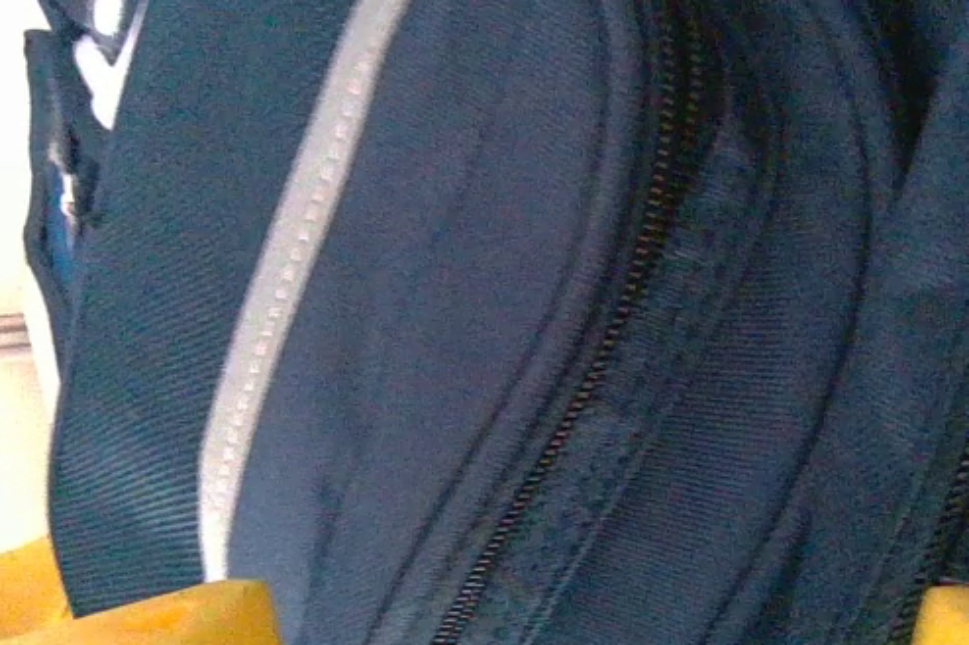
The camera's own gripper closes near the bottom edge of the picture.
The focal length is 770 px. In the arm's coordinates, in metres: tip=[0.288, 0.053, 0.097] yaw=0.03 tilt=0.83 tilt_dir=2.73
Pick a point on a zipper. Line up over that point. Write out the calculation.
Zipper: at (905, 620)
Going straight down, the gripper lands at: (893, 473)
Offset right in the image ≈ 0.024 m
Offset up in the image ≈ -0.003 m
Image right, in the arm's axes = (cos(yaw), sin(yaw)) = (cos(0.03), sin(0.03)) = (1.000, 0.030)
Image up, in the arm's axes = (-sin(yaw), cos(yaw)) = (-0.030, 1.000)
Move = offset right × image right + offset up × image up = 0.024 × (1.000, 0.030) + (-0.003) × (-0.030, 1.000) = (0.024, -0.002) m
Target = tip + move = (0.288, 0.053) + (0.024, -0.002) = (0.312, 0.051) m
Length of the move = √(0.024² + (-0.002)²) = 0.024 m
Lined up already (within 0.02 m)? 0.024 ≥ 0.02, so no
